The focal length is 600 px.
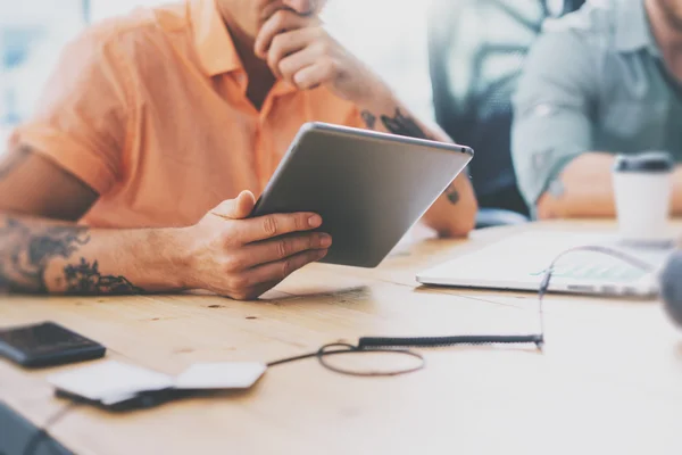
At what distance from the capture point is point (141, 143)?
106cm

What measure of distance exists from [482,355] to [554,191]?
1.13 m

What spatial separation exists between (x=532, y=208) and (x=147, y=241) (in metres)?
1.12

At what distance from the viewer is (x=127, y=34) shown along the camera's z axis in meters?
1.06

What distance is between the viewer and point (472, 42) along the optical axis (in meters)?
1.87

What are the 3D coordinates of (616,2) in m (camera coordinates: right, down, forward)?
(0.86, -0.70, 1.87)

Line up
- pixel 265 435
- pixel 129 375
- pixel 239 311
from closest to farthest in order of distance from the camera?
pixel 265 435, pixel 129 375, pixel 239 311

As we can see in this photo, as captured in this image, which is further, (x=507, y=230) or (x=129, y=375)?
(x=507, y=230)

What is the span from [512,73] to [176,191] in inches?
48.0

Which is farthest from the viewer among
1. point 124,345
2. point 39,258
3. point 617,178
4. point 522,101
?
point 522,101

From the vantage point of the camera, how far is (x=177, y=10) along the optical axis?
3.85ft

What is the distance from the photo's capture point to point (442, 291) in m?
0.71

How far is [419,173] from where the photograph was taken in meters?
0.70

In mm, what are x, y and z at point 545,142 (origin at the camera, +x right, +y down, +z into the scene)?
(565, -235, 1661)

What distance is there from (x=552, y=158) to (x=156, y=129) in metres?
1.04

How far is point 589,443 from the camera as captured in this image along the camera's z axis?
0.33 m

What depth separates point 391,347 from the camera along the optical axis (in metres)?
0.50

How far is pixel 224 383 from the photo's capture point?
0.40m

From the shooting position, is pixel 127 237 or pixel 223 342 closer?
pixel 223 342

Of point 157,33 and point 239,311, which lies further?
point 157,33

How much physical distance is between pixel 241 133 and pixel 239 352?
750 mm

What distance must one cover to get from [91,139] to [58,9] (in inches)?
36.1

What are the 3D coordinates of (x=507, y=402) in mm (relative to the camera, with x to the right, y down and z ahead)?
(108, 113, 388)
